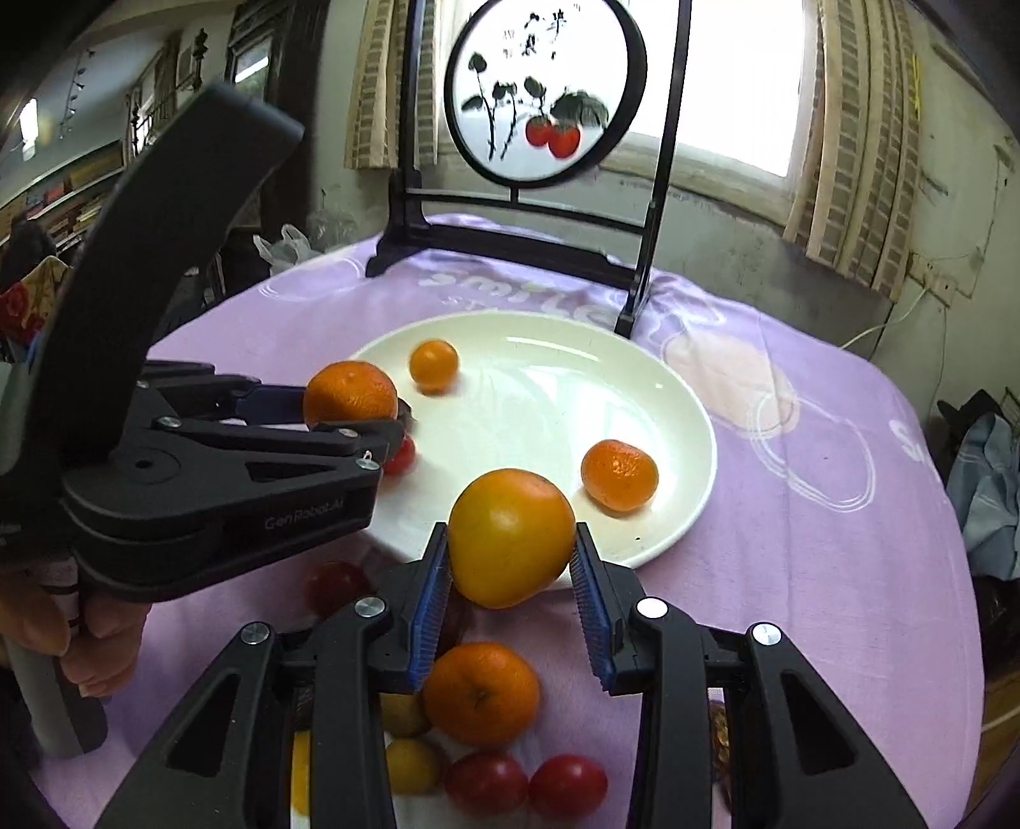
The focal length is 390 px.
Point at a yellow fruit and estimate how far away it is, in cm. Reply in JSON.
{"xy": [511, 522], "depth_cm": 10.1}
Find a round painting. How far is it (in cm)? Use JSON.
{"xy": [511, 108], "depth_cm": 34.4}
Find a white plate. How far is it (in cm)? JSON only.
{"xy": [543, 387], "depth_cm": 29.9}
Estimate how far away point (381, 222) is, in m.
1.212
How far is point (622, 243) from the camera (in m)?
0.948
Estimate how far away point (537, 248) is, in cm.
44.2
